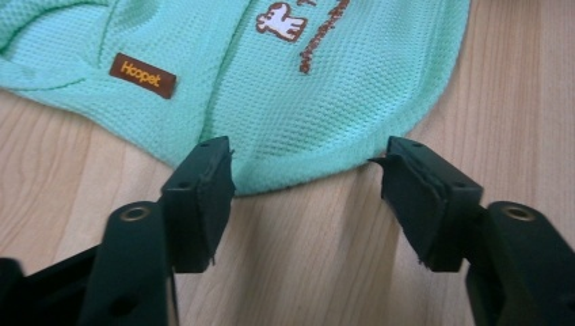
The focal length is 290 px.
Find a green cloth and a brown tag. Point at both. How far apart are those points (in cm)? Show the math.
Green cloth: at (308, 122), depth ≈ 10.3 cm
Brown tag: at (132, 71), depth ≈ 12.3 cm
Difference in the image plane ≈ 7.6 cm
Depth difference = 12.3 - 10.3 = 2.0 cm
Distance = sqrt(difference in the image plane^2 + depth difference^2) = sqrt(7.6^2 + 2.0^2) = 7.9 cm
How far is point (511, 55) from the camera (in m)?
0.133
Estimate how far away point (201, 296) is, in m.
0.097
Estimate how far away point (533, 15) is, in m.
0.142
